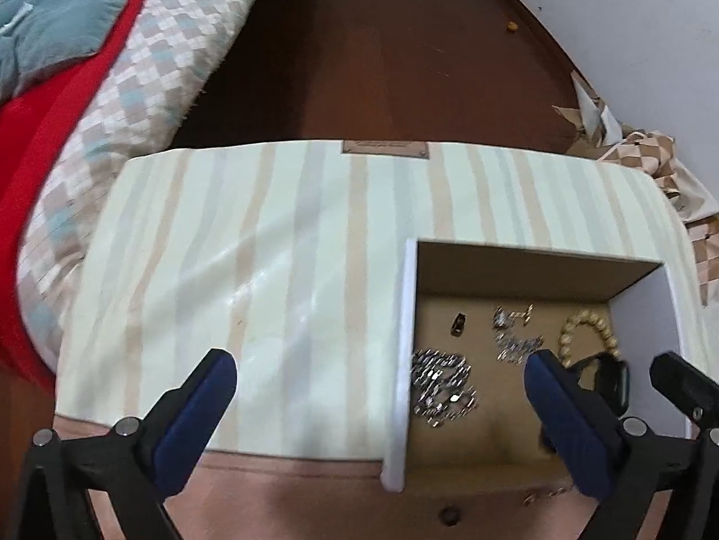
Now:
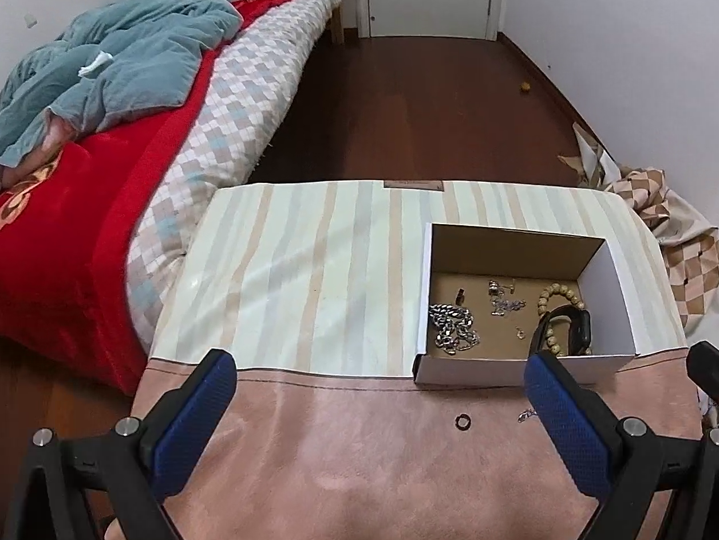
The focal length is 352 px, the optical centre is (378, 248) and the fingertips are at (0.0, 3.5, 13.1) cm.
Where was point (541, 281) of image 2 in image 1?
[563, 305]
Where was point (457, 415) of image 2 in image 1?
[443, 507]
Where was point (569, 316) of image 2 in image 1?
[600, 360]
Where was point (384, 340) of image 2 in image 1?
[340, 406]
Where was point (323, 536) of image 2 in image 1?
out of view
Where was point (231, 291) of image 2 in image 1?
[131, 321]
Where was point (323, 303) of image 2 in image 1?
[251, 344]
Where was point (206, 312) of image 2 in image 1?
[103, 352]
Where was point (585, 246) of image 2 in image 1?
[631, 269]
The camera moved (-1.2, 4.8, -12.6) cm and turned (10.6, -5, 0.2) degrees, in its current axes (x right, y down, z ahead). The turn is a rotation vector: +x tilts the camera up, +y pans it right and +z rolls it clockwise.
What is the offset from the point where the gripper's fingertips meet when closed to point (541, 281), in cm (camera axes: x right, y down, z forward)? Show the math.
Same point in image 1: (563, 305)
Lens distortion: noticeable, but triangulation still works here
With the camera's turn undone = (563, 305) rotated by (-10.6, 5, -0.2) degrees = (615, 379)
Disparity in y = 379 - 281 = 98 px
Pixels from centre = 379 - 248 = 131 px
Depth = (focal length * move down - pixels from centre * move ahead) / disparity = (352 * 4.8 - 131 * (-12.6)) / 98 = (1689.6 - (-1650.6)) / 98 = 3340.2 / 98 = 34.1 cm
Right of the camera: about 17.1 cm
Down from the camera: about 3.5 cm
Offset = (right, down, depth) - fingertips = (17.1, 3.5, 34.1) - (0.0, 3.5, 13.1) = (17.1, 0.0, 21.0) cm
If I closed now, would that point be between the fingertips? no
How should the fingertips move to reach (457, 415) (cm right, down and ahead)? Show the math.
Same point in image 1: (443, 507)
Lens distortion: too large to triangulate
Estimated depth: about 25.8 cm
Right of the camera: about 6.4 cm
Down from the camera: about 13.5 cm
Offset = (right, down, depth) - fingertips = (6.4, 13.5, 25.8) - (0.0, 3.5, 13.1) = (6.4, 10.0, 12.7) cm
If I closed now, would that point be between the fingertips? no
